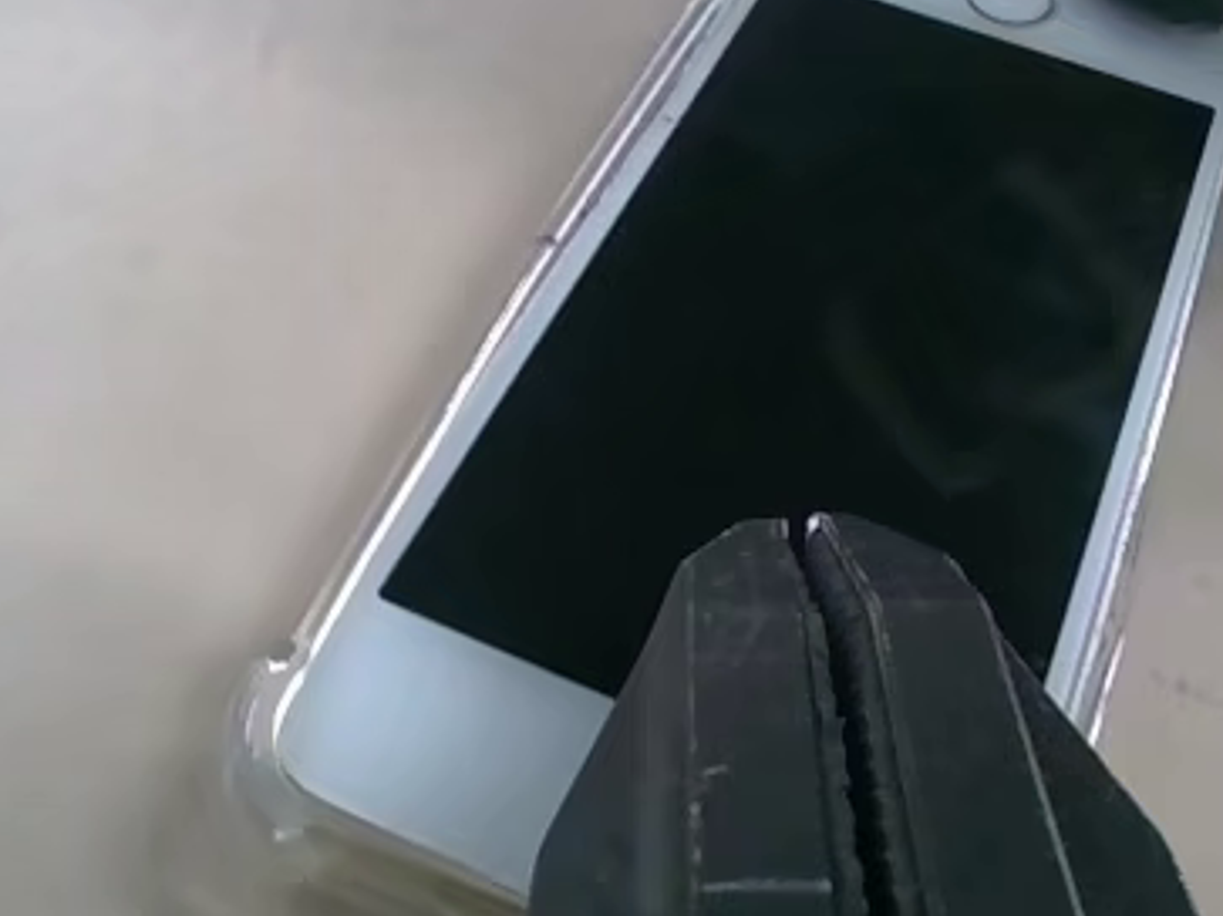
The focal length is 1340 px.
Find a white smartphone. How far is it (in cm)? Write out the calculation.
Location: (864, 284)
Endpoints: (522, 284), (1111, 664)
Size in the image = sqrt((1111 - 522)**2 + (664 - 284)**2) = 701 px
Physical size ~ 6.3 cm
Depth = focal length * physical size / size in the image = 1340 * 6.3 / 701 = 12.0 cm
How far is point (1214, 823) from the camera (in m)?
0.109
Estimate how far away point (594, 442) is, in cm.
11.2
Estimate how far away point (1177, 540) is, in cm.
12.2
